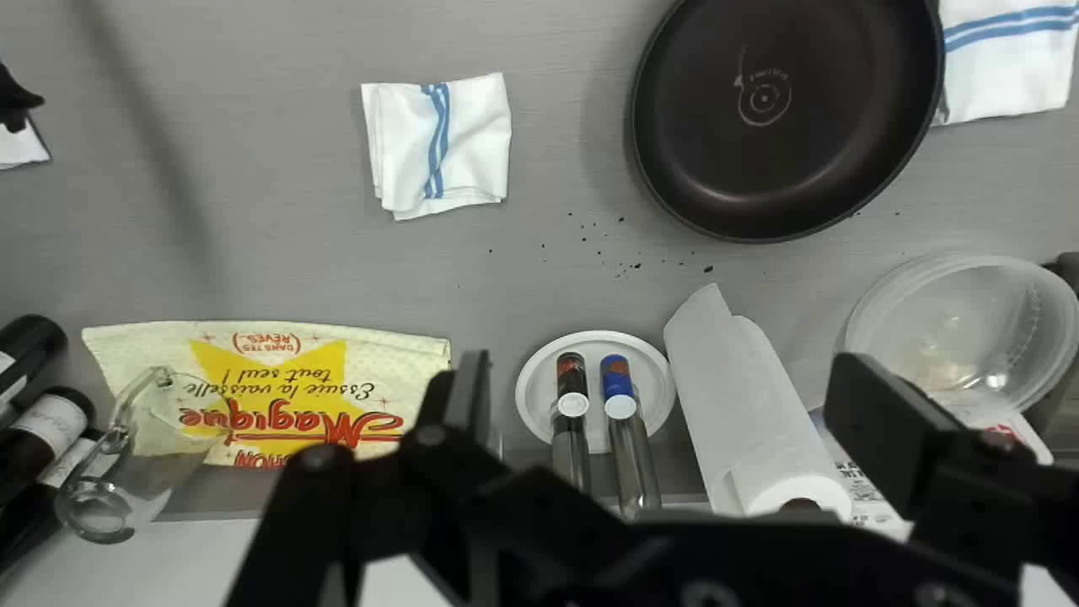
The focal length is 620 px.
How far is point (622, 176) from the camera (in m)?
0.729
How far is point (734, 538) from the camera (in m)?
0.093
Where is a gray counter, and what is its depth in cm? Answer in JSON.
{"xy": [296, 253], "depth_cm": 79.7}
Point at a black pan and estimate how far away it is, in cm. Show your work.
Pixel: (787, 109)
Edge pixels: (628, 121), (930, 121)
Size in pixels = 930 - 628 = 302 px
Actual size ≈ 30.1 cm
Distance from the camera = focal length · actual size / size in pixels = 620 · 30.1 / 302 = 61.8 cm
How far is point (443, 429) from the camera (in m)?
0.115
